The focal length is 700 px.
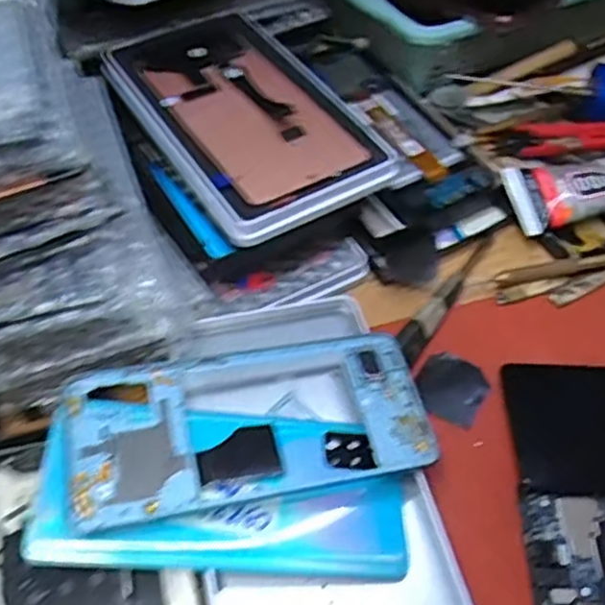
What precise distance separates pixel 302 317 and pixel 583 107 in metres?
0.265

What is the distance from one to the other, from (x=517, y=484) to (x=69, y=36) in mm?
362

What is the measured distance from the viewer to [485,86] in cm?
48.3

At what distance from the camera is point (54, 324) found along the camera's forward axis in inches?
11.18

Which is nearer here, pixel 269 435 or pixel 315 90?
pixel 269 435

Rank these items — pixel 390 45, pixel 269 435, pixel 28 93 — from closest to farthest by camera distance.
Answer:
pixel 28 93, pixel 269 435, pixel 390 45

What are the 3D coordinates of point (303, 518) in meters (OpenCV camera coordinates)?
(0.001, 0.092, 0.302)

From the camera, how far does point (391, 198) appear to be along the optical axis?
416mm

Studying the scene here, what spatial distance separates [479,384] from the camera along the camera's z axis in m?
0.367

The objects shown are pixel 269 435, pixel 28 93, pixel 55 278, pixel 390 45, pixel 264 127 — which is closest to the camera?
pixel 28 93

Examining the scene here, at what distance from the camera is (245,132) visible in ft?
1.254

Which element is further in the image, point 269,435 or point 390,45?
point 390,45

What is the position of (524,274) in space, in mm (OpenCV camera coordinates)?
(128, -16, 401)

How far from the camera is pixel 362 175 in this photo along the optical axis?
366 mm

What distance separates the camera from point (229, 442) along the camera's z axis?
0.315 meters

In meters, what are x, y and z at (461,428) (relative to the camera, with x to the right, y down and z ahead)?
(0.080, 0.063, 0.352)

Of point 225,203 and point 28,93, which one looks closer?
point 28,93

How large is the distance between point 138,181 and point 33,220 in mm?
111

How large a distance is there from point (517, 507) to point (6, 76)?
0.284 metres

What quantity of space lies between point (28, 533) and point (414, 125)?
320 millimetres

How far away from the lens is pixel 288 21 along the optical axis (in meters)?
0.498

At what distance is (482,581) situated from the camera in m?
0.314

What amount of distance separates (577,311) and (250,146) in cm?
20.7
